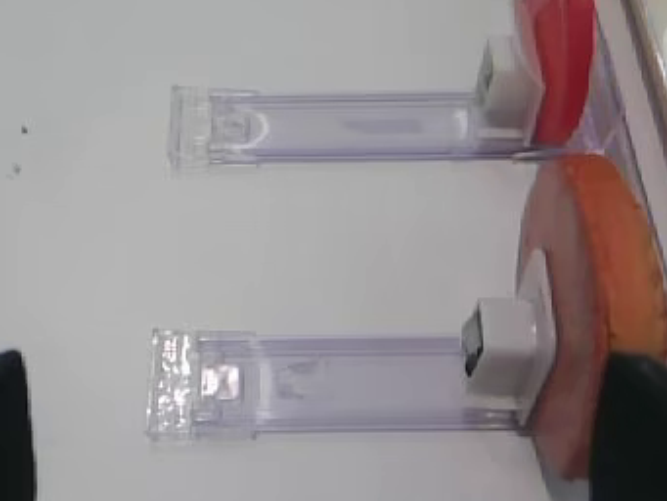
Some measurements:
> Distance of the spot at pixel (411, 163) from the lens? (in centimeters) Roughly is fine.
37 centimeters
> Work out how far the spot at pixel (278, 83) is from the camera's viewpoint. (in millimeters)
385 millimeters
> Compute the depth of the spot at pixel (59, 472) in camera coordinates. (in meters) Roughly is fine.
0.32 meters
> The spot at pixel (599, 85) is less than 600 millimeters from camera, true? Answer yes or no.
Yes
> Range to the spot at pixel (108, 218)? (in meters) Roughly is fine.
0.35 meters
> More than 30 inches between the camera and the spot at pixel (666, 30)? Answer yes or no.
No
